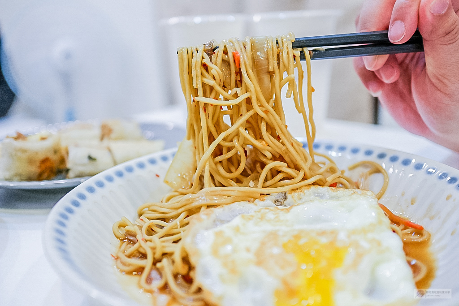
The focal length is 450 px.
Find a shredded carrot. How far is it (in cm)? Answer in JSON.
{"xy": [400, 219], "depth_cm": 28.3}
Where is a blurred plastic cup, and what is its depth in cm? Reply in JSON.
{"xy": [318, 67], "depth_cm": 46.1}
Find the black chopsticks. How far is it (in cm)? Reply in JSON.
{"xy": [357, 45], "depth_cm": 29.7}
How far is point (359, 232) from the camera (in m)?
0.228
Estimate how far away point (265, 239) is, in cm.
23.0
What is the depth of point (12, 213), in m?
0.325
